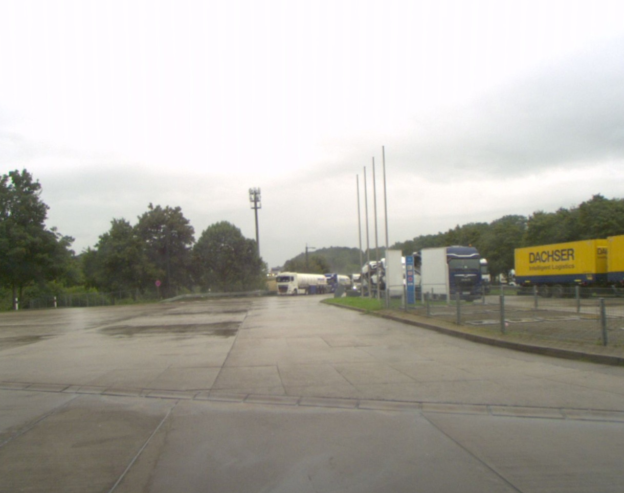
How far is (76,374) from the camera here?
8533 mm

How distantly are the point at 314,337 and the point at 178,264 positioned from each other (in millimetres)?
47388

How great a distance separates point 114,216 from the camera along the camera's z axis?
54.6m

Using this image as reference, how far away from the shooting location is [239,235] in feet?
214

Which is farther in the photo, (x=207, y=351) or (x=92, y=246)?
(x=92, y=246)

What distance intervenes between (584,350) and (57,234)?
4671 cm

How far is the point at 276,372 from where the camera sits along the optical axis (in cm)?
859

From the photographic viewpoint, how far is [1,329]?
769 inches

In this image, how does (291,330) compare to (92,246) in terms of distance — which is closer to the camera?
(291,330)

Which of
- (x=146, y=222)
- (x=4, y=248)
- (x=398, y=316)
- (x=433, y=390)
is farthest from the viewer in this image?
(x=146, y=222)

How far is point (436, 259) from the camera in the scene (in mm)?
24751

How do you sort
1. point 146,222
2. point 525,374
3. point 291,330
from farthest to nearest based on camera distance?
point 146,222
point 291,330
point 525,374

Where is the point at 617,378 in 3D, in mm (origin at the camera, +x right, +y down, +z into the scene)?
(4860, 2144, 7786)

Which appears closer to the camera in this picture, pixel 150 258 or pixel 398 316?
pixel 398 316

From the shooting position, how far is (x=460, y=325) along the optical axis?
1388 centimetres

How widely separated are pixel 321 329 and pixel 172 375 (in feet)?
28.1

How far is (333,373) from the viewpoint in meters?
8.39

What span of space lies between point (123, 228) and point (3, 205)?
1476 cm

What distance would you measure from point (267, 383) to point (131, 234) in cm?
5511

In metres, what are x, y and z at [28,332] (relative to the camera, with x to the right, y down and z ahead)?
(-11.47, 3.44, 17.57)

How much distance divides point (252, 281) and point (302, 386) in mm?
64874

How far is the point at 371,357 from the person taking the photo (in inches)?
401

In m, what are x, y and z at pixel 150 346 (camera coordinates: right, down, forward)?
(-4.64, 2.83, 12.67)
